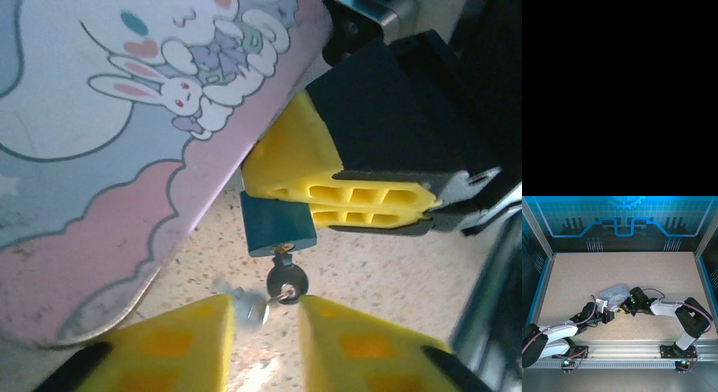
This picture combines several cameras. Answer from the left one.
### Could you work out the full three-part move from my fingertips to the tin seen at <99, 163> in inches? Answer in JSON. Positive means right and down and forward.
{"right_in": -1.5, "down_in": -1.8, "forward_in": 0.0}

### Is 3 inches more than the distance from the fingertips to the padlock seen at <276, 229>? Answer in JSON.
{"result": true}

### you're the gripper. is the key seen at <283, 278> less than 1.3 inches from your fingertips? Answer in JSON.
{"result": true}

